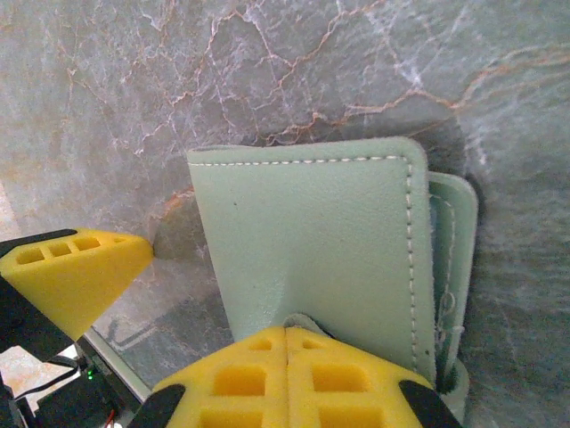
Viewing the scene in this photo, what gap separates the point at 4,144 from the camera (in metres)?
0.403

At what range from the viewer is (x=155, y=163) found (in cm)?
15.4

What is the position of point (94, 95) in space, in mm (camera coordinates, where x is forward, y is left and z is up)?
(178, 100, 59)

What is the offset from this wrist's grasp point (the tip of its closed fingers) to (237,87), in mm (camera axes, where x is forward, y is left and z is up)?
(9, 16, 72)

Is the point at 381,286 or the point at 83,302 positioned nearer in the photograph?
the point at 381,286

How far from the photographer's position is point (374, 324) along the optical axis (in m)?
0.077

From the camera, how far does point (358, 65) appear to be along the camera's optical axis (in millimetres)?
74

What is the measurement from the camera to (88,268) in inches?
6.51

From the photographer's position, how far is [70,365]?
1.363 feet

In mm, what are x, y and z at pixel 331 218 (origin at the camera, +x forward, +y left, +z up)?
(74, -9, -2)

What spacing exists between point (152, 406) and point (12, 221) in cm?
66.1

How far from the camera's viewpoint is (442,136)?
0.067m

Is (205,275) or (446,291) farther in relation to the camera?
(205,275)

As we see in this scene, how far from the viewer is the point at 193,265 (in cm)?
16.0

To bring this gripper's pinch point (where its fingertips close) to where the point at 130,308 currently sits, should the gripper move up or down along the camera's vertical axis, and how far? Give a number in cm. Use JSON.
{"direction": "down", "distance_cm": 3.7}

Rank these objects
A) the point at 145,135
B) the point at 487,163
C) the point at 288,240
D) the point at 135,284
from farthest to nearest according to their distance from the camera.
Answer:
the point at 135,284, the point at 145,135, the point at 288,240, the point at 487,163

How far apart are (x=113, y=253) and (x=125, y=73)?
0.277ft

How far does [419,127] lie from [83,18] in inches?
6.53

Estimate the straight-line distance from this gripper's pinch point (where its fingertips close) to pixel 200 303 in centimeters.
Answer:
8.6

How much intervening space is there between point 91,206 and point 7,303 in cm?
10.5

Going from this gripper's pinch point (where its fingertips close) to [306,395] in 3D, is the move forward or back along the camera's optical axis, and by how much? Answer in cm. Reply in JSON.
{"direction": "back", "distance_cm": 3.3}

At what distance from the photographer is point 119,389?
359 mm

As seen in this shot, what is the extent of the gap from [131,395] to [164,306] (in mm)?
213

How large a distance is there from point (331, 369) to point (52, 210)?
0.360 metres

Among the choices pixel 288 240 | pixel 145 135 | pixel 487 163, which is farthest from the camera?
pixel 145 135

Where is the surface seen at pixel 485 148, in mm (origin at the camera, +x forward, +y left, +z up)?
(63, -36, 11)

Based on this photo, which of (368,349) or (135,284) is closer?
(368,349)
